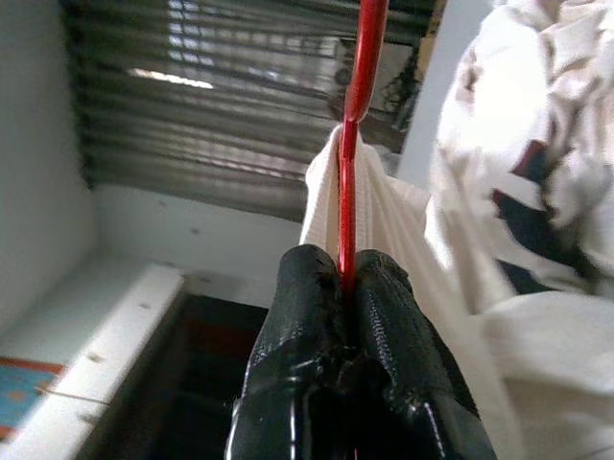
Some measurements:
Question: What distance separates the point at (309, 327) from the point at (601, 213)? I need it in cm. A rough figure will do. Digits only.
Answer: 17

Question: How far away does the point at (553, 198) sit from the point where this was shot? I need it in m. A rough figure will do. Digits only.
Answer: 0.20

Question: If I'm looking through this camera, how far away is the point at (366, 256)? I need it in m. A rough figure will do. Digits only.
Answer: 0.09

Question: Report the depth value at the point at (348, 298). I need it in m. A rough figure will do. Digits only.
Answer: 0.08

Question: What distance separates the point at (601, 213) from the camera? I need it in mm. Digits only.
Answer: 167

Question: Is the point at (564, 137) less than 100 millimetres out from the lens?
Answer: No.

